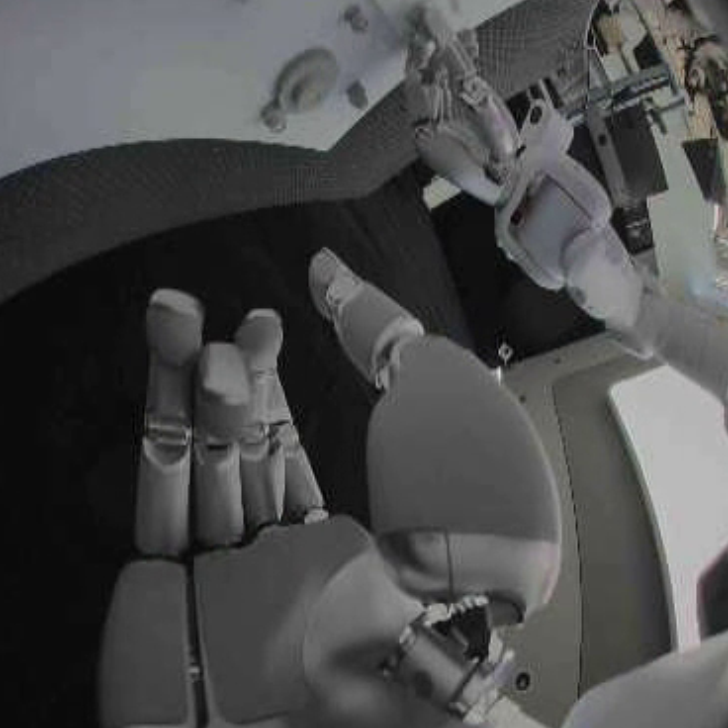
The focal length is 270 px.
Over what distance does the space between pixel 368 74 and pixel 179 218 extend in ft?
0.849

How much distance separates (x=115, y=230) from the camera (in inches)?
6.97

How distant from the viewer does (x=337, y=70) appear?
18.3 centimetres

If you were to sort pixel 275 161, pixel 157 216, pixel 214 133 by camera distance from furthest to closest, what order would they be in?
pixel 275 161 > pixel 157 216 > pixel 214 133

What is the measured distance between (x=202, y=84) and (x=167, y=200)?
0.426 ft

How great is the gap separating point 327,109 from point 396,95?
0.122 metres

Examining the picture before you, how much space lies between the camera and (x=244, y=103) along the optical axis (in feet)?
0.554

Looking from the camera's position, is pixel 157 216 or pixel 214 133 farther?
pixel 157 216

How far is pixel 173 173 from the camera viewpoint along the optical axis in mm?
183

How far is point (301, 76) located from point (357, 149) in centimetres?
27.4

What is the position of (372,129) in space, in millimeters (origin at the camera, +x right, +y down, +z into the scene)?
(23, -302, 369)

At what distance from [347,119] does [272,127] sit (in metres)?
0.142

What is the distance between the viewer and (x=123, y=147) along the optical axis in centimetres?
11.6

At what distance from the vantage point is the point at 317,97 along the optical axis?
192 mm

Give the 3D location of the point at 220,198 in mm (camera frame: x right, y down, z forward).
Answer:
(-181, -174, 286)

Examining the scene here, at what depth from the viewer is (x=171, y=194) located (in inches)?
8.13

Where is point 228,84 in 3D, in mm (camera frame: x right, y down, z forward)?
(-95, -171, 139)

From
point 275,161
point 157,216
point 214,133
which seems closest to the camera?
point 214,133

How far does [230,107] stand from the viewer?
6.40 inches

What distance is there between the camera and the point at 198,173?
0.697 feet
